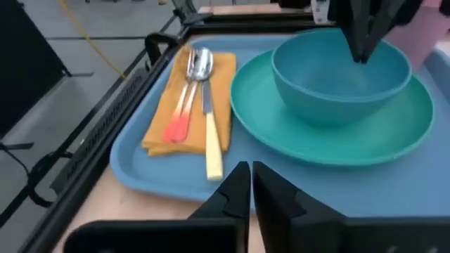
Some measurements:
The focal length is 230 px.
Query: Cropping in from just one edge, from which edge, bottom or top, would the spoon at (202, 65) survive longer than the red handle at (179, 126)?
Result: bottom
Query: If a tag for the gripper must sit beside it facing away from the red handle at (179, 126), should it go on the gripper's left or right side?
Result: right
